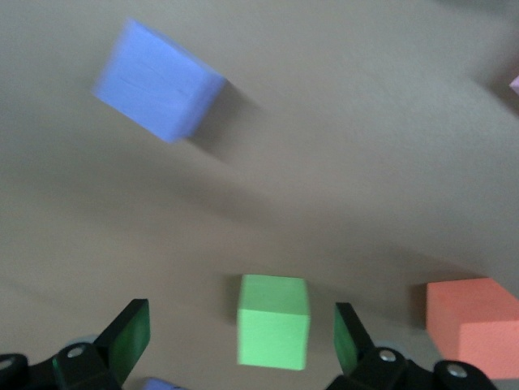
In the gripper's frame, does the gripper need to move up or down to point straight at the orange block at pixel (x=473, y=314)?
down
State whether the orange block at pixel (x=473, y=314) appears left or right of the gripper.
right
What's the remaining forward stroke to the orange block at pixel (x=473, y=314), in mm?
90 mm
